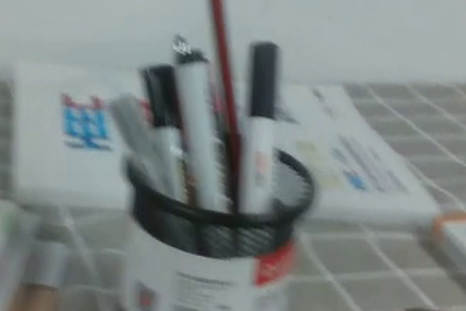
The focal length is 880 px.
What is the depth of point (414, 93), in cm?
83.7
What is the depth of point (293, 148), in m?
0.676
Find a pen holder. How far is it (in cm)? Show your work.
Location: (205, 272)
Edges: (125, 269), (287, 276)
Apparent span = sqrt((287 - 125)^2 + (276 - 269)^2) = 162 px
True span: about 7.7 cm
Depth = focal length * true span / apparent span = 880 * 7.7 / 162 = 41.8 cm
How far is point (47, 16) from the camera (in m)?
0.750
